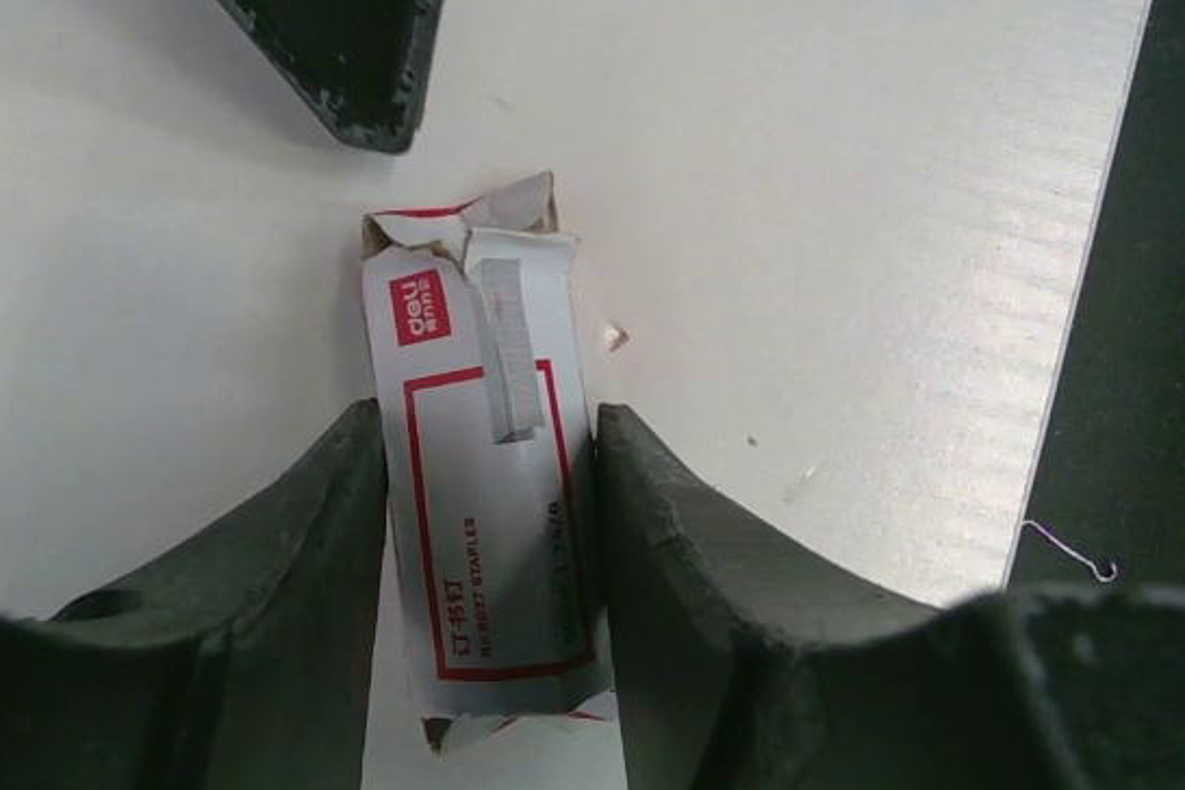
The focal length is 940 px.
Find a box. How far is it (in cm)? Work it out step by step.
Pixel: (469, 322)
Opposite edges: (464, 206), (505, 717)
Size in the image = sqrt((505 - 464)**2 + (717 - 206)**2) = 513 px
Physical size ~ 7.6 cm
Distance = focal length * physical size / size in the image = 940 * 7.6 / 513 = 13.9 cm
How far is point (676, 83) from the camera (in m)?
0.163
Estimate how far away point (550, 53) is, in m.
0.167
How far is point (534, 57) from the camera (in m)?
0.167
